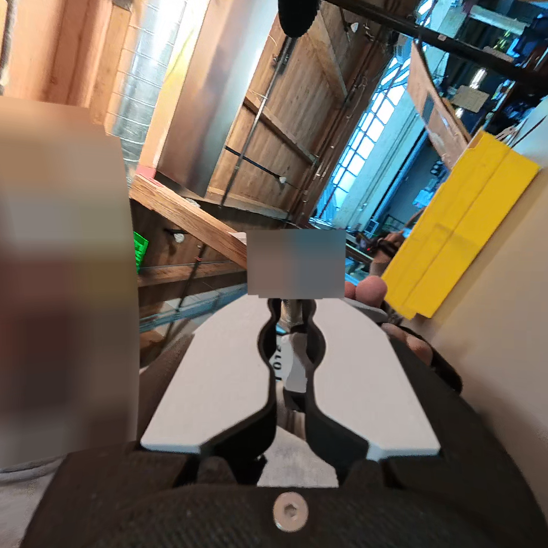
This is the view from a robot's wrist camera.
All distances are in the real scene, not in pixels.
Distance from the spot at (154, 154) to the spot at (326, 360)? 2.960 m
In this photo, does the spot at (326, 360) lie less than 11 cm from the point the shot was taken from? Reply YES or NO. YES
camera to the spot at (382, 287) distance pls 0.172 m
